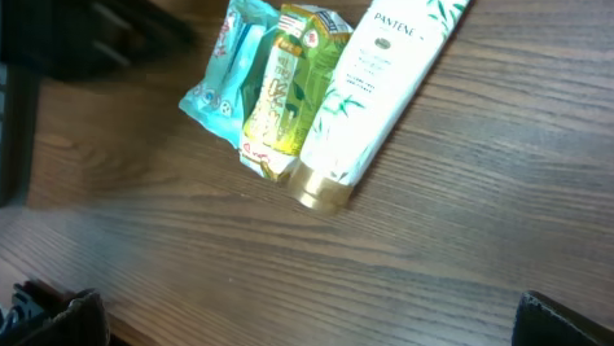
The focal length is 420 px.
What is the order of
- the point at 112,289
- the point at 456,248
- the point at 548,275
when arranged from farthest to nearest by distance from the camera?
the point at 112,289
the point at 456,248
the point at 548,275

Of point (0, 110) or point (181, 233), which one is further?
point (0, 110)

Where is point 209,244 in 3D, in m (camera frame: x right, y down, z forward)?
(-0.097, 0.070, 0.421)

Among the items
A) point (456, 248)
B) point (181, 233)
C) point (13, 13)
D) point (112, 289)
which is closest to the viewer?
point (13, 13)

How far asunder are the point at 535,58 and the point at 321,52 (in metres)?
0.150

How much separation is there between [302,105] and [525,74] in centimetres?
16.2

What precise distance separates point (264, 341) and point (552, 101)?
30.8 centimetres

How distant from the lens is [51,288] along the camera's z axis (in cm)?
55.0

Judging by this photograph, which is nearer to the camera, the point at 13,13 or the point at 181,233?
the point at 13,13

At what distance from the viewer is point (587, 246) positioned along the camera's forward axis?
10.59 inches

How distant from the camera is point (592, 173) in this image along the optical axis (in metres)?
0.266

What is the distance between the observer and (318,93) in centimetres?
33.9

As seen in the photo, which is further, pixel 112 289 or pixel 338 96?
pixel 112 289

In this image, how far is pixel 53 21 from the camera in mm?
234

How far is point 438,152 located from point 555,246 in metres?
0.099

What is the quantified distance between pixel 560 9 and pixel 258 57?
0.219 m

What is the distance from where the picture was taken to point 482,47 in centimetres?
29.5

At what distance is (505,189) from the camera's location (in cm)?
29.1

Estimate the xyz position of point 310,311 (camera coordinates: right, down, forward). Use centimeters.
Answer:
(0.3, 11.9, 36.7)

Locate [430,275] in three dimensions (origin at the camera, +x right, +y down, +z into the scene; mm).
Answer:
(93, 77, 317)

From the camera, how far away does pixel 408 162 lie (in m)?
0.323

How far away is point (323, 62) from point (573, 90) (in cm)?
17.5

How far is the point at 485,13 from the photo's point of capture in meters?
0.294
